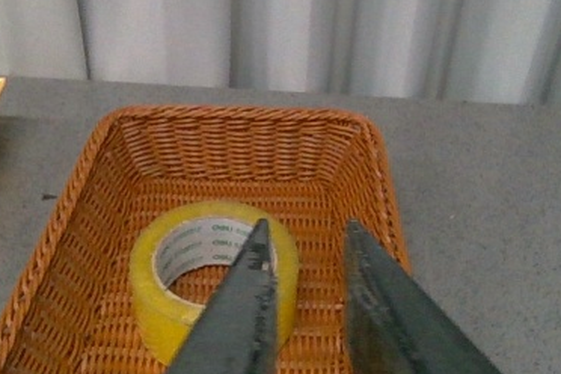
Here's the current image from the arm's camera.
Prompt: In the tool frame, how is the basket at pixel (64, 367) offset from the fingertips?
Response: left by 11.9 cm, down by 25.8 cm and forward by 16.0 cm

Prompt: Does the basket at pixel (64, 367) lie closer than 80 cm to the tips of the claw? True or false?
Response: true

